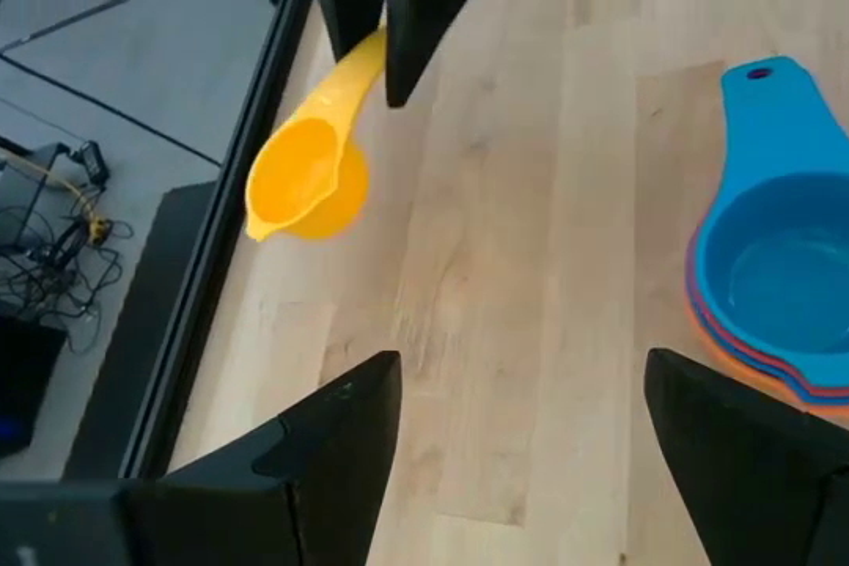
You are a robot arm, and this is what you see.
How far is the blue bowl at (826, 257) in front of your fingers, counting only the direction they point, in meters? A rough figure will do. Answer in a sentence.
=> The axial distance from the jaws to the blue bowl at (826, 257) is 0.09 meters.
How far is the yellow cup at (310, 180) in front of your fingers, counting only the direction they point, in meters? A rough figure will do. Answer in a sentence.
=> The axial distance from the jaws to the yellow cup at (310, 180) is 0.18 meters.
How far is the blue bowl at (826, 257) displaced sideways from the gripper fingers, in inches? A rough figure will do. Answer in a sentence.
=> The TCP must translate sideways to align with the blue bowl at (826, 257), by 5 inches to the right.
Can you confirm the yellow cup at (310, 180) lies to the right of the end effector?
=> no
